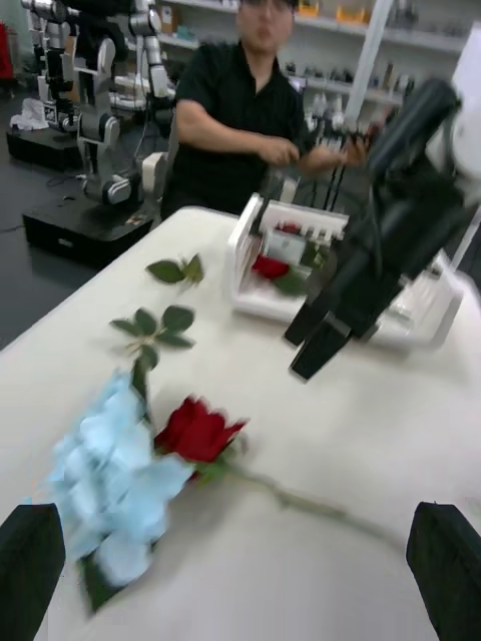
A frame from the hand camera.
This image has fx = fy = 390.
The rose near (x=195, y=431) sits 38.3 centimeters from the camera.
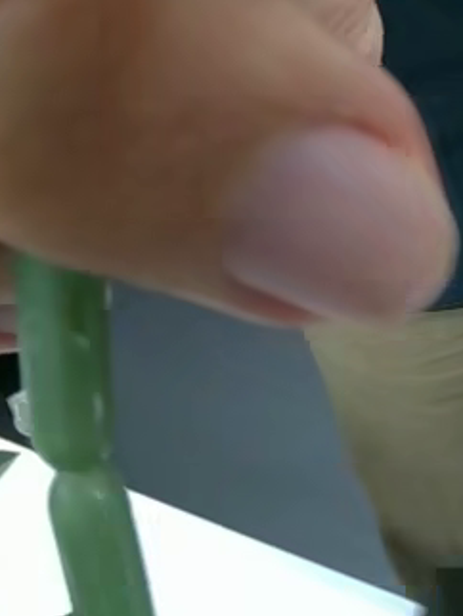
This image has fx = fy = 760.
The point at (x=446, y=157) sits 42.6 centimeters from the camera.
